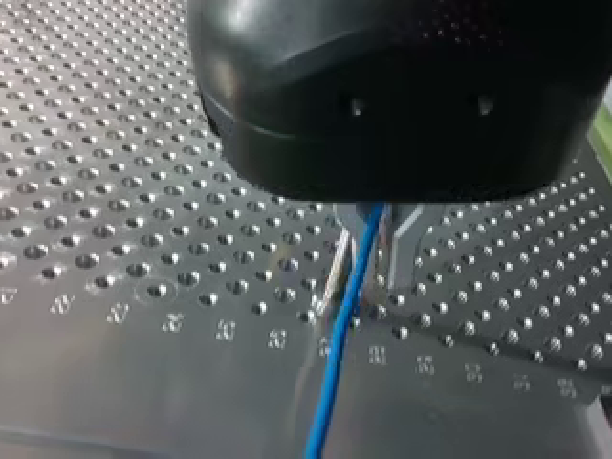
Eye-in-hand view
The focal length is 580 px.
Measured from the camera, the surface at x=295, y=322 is 233 millimetres away.
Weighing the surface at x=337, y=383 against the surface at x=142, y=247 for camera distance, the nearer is the surface at x=337, y=383.
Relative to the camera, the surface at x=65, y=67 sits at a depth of 374 millimetres.
